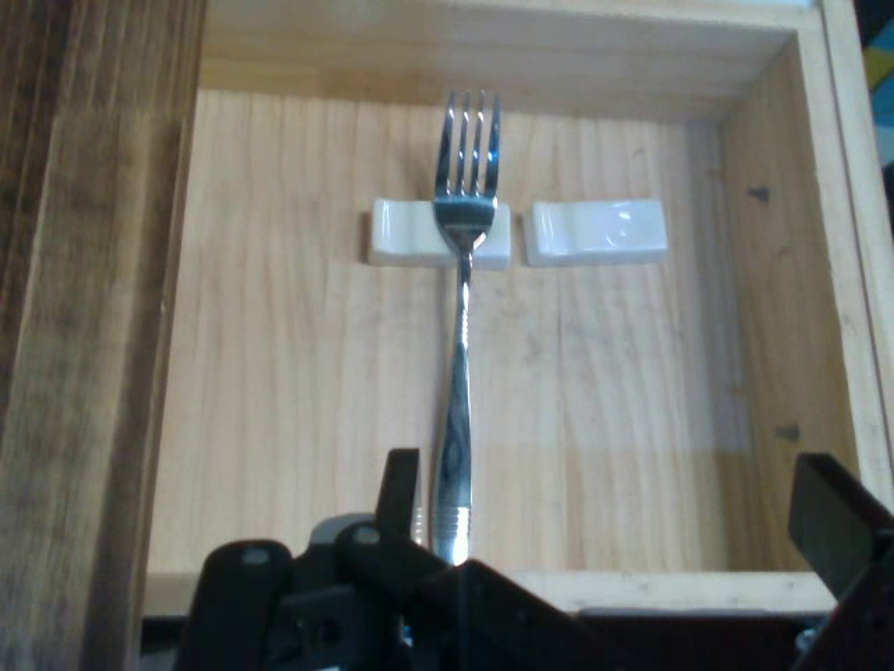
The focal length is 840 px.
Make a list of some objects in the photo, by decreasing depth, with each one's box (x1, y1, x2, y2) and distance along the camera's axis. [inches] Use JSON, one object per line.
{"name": "silver metal fork", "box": [429, 91, 500, 565], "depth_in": 17.4}
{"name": "wooden drawer", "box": [147, 0, 894, 612], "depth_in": 17.3}

